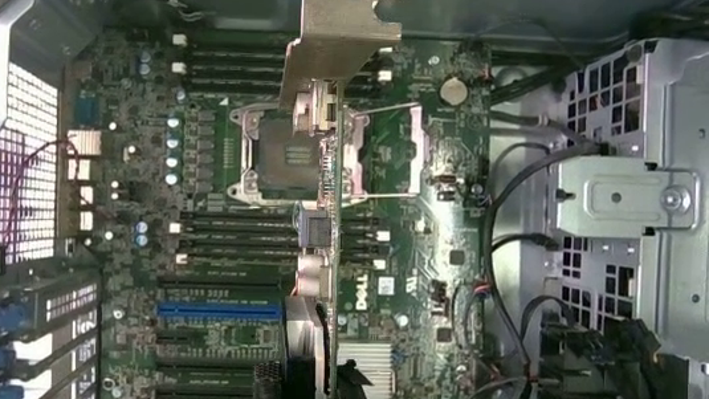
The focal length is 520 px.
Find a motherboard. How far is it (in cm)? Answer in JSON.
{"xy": [195, 175], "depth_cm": 38.5}
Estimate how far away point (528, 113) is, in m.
0.405
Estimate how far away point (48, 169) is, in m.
0.333
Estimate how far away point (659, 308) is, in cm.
31.4
